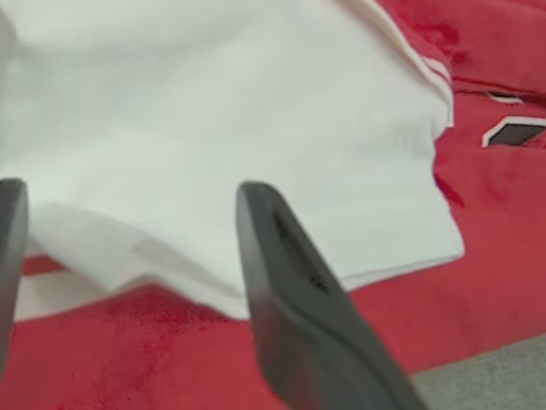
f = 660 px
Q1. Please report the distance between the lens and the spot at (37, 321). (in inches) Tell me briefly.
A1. The spot at (37, 321) sits 5.4 inches from the camera.

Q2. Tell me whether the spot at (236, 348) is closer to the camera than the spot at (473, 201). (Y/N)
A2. Y

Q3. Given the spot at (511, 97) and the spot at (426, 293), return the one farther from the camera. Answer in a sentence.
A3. Of the two, the spot at (511, 97) and the spot at (426, 293), the farther is the spot at (511, 97).

